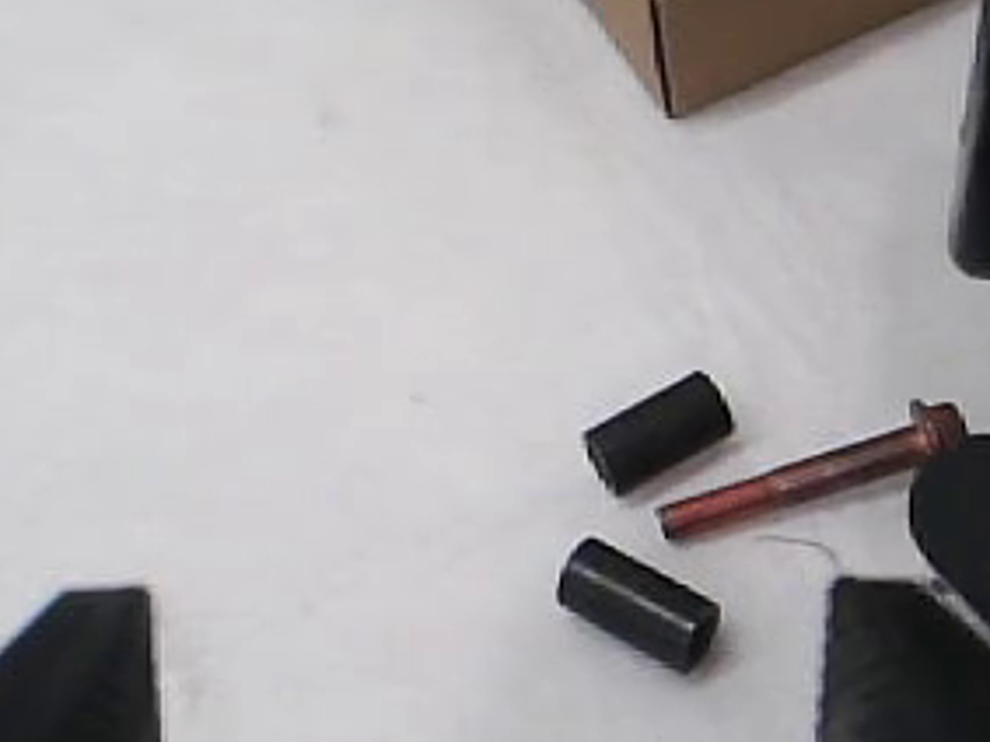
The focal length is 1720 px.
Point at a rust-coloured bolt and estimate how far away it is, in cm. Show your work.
Location: (834, 463)
Opposite edges: (666, 538), (960, 417)
Apparent span = sqrt((960 - 666)**2 + (538 - 417)**2) = 318 px
True span ~ 7.2 cm
Distance = focal length * true span / apparent span = 1720 * 7.2 / 318 = 38.9 cm
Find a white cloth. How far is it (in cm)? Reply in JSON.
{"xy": [204, 243], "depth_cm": 48.9}
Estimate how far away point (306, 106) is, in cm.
51.5
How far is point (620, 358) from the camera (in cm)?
43.7
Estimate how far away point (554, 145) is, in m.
0.487
